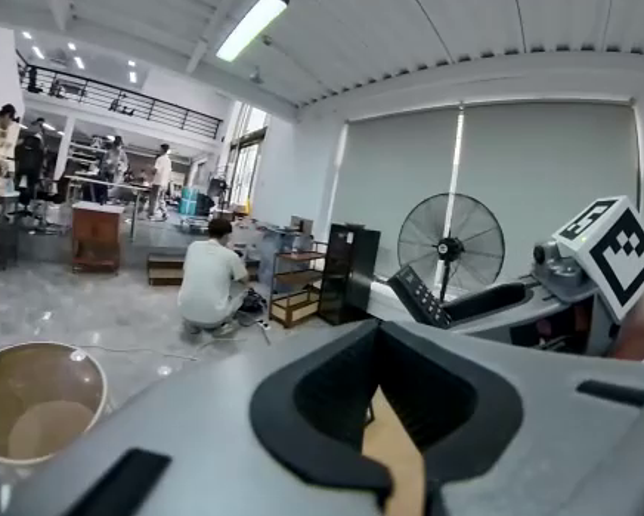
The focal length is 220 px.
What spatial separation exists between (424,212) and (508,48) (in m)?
1.860

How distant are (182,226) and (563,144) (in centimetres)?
638.2

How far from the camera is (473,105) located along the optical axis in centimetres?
164.4

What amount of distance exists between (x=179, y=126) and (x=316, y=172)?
4.522m

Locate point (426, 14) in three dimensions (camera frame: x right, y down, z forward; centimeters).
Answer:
(72.9, -197.9, 99.7)

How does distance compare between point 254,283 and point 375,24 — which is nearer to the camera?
point 375,24

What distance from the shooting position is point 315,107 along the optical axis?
125.35 inches

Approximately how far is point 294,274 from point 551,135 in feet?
9.779

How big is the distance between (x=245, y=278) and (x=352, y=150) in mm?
2257

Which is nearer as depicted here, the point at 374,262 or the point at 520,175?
the point at 520,175

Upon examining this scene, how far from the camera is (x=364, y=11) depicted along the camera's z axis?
116.7 cm

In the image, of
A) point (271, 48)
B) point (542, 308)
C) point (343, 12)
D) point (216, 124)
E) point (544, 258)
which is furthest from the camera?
point (216, 124)

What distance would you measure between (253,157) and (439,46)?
15.162 ft

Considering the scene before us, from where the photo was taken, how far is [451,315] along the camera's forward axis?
0.661 feet

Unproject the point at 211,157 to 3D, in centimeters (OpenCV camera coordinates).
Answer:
(-319.1, -262.9, 576.4)

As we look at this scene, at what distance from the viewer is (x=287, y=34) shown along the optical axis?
167.0 cm

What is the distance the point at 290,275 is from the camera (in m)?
2.444

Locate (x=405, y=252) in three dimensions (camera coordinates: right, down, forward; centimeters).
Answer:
(59.4, -3.0, 153.1)

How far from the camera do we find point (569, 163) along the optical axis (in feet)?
3.433

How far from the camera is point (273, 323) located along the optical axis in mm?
2334

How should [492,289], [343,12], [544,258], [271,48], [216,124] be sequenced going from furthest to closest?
[216,124] → [271,48] → [343,12] → [492,289] → [544,258]

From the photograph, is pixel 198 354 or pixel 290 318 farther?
pixel 290 318

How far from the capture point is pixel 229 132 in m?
5.313
